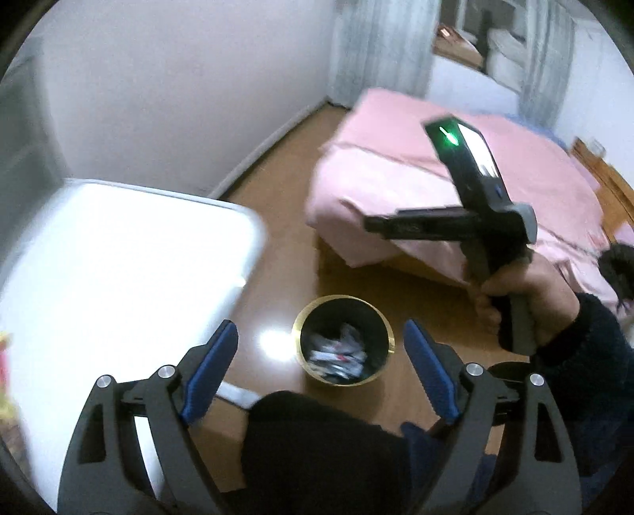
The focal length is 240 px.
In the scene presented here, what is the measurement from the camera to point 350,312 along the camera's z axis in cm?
65.3

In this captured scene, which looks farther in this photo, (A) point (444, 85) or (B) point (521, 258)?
(A) point (444, 85)

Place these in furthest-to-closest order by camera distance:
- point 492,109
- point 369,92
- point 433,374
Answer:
point 492,109, point 369,92, point 433,374

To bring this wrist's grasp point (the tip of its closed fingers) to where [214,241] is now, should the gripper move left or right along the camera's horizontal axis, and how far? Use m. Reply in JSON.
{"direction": "left", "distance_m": 0.087}

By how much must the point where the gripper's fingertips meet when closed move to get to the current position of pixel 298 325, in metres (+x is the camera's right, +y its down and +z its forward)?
(-0.047, 0.136, 0.476)

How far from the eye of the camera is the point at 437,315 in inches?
34.80

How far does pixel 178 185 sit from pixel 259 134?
73.3cm

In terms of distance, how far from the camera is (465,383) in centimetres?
6.5

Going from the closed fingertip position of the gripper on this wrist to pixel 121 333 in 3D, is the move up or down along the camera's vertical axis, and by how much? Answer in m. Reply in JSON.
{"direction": "down", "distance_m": 0.021}

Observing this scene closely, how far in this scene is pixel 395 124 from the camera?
107.1 centimetres

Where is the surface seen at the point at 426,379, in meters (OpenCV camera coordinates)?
(0.044, 0.049, 0.083)

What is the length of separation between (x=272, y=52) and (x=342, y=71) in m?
1.552

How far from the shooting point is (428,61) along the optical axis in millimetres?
1781

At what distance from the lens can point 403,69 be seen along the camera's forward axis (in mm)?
1964

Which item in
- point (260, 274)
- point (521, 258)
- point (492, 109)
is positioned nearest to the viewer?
point (521, 258)

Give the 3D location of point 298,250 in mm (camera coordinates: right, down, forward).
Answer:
(-79, -31, 1043)

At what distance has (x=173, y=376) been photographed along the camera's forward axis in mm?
65

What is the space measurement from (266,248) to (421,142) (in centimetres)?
84.9

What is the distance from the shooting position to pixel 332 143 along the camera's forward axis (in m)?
0.846

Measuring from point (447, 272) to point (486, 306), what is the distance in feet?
1.748

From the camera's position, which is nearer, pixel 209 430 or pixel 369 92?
pixel 209 430

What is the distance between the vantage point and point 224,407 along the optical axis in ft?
2.002

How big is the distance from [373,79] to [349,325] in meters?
2.731

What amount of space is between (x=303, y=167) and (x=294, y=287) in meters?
0.898

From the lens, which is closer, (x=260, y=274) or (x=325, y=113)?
(x=260, y=274)

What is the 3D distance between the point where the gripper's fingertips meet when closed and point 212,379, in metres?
0.066

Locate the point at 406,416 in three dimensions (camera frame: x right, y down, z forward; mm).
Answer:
(288, 514, 634)
